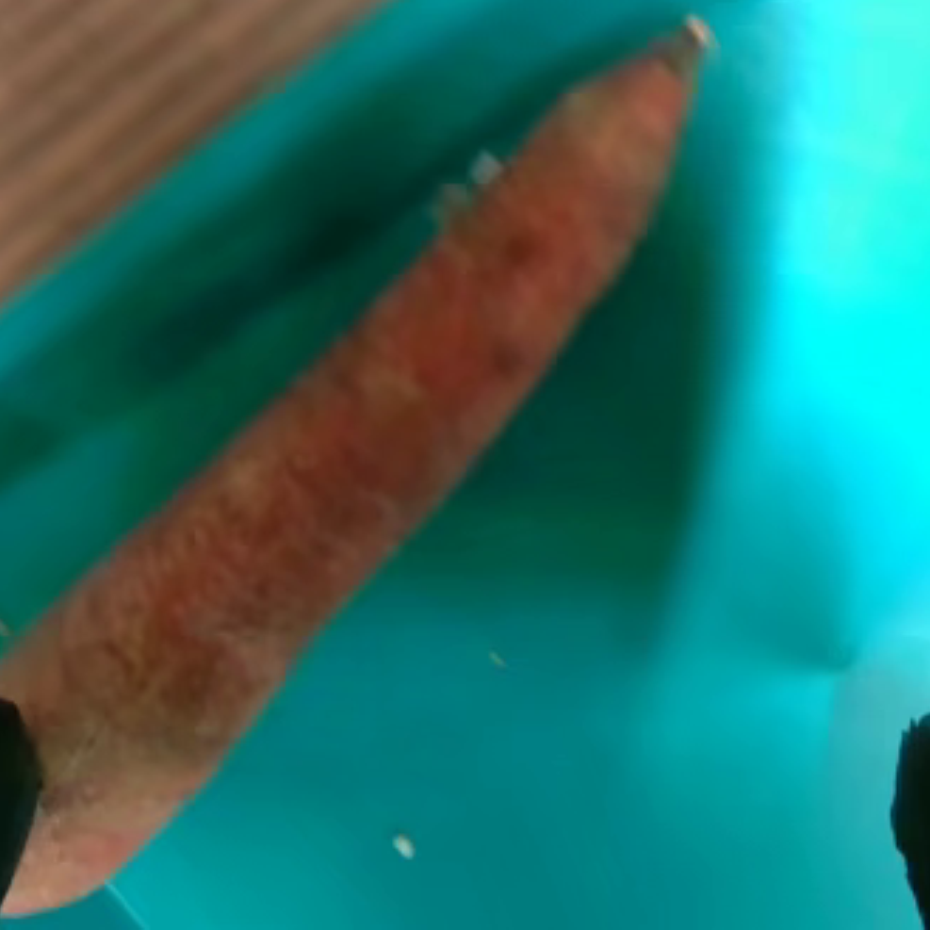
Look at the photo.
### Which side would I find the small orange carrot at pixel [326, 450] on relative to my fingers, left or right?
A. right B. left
B

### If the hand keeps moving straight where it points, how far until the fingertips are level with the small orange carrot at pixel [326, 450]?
15 millimetres

